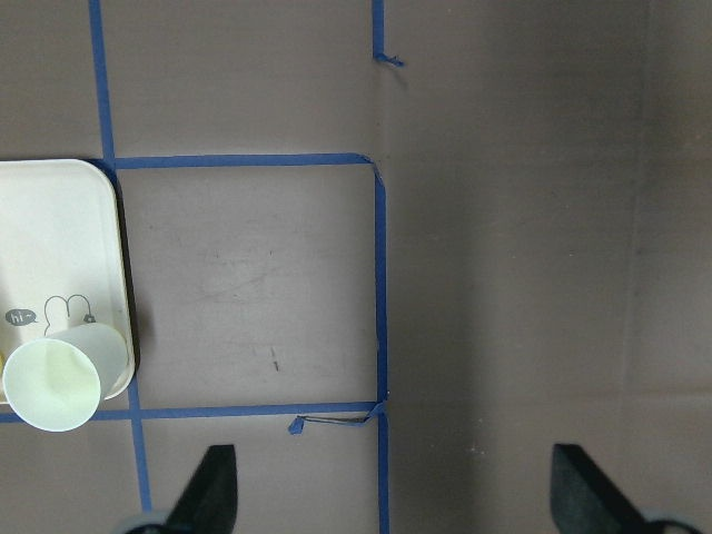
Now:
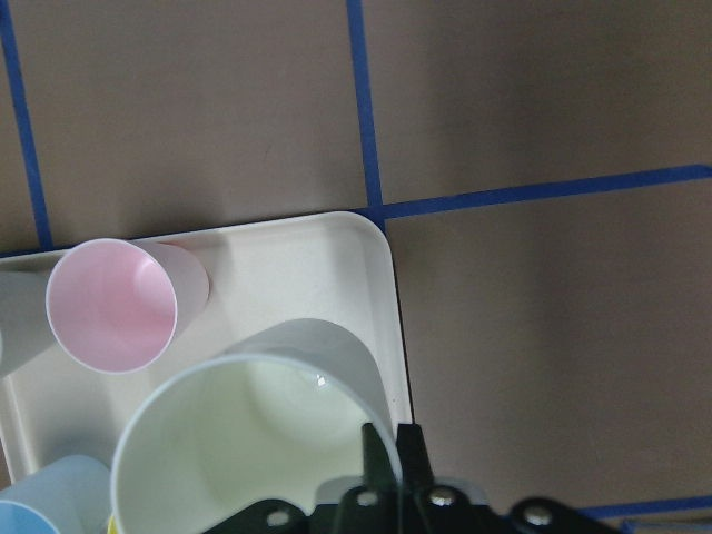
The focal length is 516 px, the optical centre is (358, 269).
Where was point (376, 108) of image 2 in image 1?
[111, 80]
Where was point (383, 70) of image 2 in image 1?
[117, 51]
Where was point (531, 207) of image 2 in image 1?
[229, 171]
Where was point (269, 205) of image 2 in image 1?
[24, 147]
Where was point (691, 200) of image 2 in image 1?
[348, 179]
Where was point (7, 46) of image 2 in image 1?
out of view
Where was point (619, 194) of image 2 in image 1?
[295, 168]
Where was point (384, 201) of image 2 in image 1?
[116, 155]
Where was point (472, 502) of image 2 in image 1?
on the gripper
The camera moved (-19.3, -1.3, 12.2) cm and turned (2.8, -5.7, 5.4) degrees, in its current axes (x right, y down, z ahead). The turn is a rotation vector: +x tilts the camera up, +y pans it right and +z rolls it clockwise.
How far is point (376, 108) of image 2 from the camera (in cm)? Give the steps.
Match in image 1: (111, 80)
Lens distortion: small
Corrected for the turn = (111, 80) rotated by (-2.8, 5.7, -5.4) degrees = (160, 136)
Parallax in x = 160 - 376 = -216 px
Pixels from centre = 160 - 358 = -198 px
Depth = (focal length * move right - pixels from centre * move ahead) / parallax = (516 * (-19.3) - (-198) * 12.2) / (-216) = (-9958.8 - (-2415.6)) / (-216) = -7543.2 / (-216) = 34.9 cm
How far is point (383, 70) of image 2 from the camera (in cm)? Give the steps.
Match in image 1: (117, 51)
Lens distortion: small
Corrected for the turn = (117, 51) rotated by (-2.8, 5.7, -5.4) degrees = (164, 108)
Parallax in x = 164 - 383 = -219 px
Pixels from centre = 164 - 358 = -194 px
Depth = (focal length * move right - pixels from centre * move ahead) / parallax = (516 * (-19.3) - (-194) * 12.2) / (-219) = (-9958.8 - (-2366.8)) / (-219) = -7592 / (-219) = 34.7 cm
